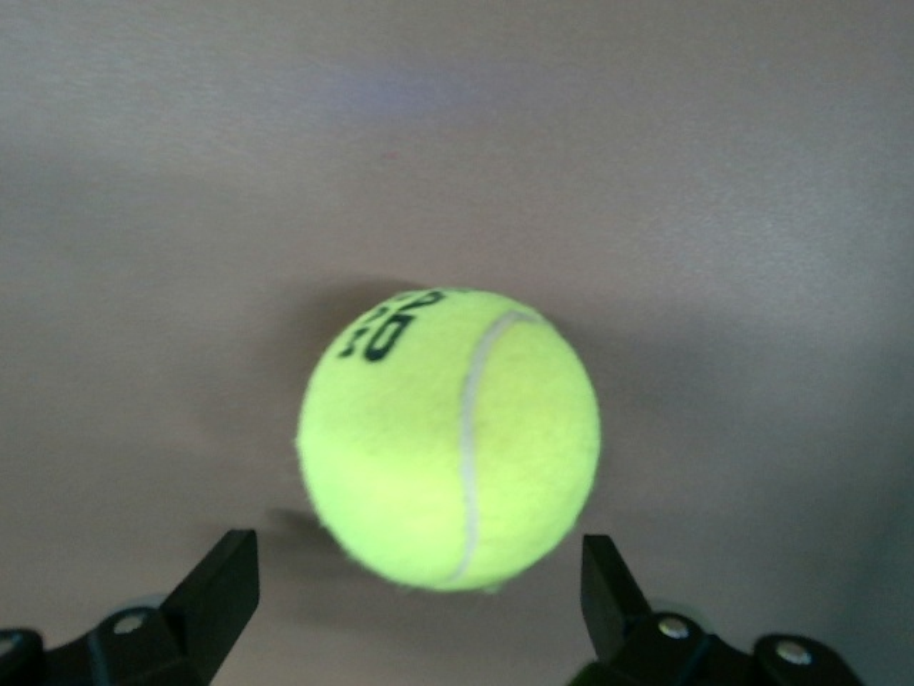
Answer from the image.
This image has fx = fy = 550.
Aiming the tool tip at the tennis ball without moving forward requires 0.8 cm to the right and 4.8 cm up.
